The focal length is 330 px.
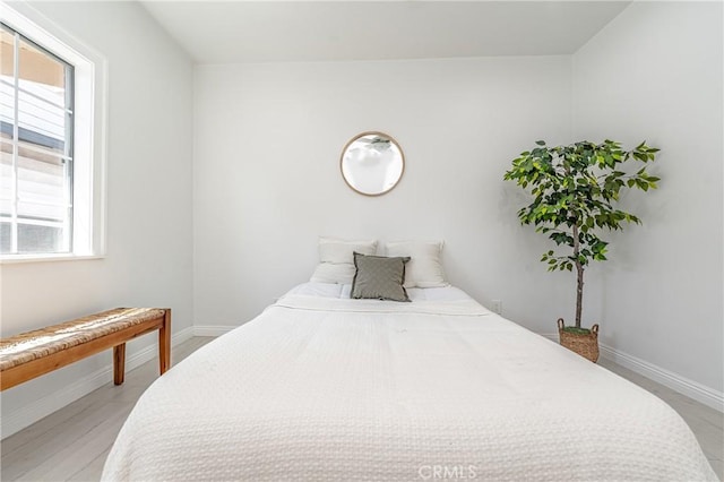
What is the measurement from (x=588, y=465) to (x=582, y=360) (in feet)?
1.87

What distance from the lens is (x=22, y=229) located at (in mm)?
1751

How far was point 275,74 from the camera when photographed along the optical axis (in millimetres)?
3223

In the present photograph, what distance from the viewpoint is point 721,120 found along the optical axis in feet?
6.20

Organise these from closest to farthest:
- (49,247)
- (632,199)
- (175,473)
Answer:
(175,473) → (49,247) → (632,199)

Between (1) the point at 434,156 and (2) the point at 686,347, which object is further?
(1) the point at 434,156

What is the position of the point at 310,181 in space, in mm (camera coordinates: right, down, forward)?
(-503, -580, 3203)

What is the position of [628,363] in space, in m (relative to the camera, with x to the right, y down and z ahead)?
(2.03, 0.94, 2.50)

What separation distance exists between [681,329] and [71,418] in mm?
3663

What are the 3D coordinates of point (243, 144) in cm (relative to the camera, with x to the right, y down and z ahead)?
(-117, -96, 324)

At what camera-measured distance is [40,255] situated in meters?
1.79

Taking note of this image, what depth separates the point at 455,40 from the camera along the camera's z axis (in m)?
2.86

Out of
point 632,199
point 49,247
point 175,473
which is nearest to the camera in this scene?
point 175,473

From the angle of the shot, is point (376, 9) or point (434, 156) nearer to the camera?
point (376, 9)

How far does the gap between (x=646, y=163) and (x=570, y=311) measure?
4.73ft

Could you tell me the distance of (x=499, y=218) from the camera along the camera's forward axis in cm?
313

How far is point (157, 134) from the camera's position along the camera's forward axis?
271cm

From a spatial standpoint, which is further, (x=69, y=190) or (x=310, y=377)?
(x=69, y=190)

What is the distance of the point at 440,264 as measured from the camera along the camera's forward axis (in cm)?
295

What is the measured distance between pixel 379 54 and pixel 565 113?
1850mm

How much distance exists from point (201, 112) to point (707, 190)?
4003mm

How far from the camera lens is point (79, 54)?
1977 mm

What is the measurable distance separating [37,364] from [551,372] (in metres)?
1.97
